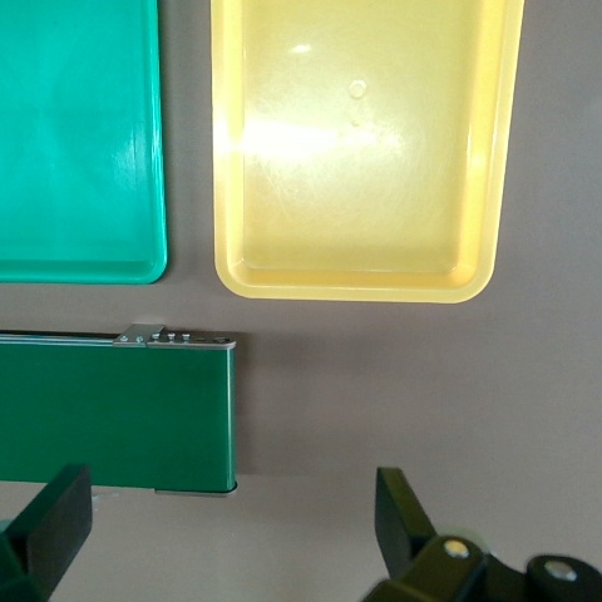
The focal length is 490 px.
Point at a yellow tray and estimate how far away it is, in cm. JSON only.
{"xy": [368, 151], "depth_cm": 46.2}
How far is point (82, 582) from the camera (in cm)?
60.4
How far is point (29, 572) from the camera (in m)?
0.112
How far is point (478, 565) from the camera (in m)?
0.100
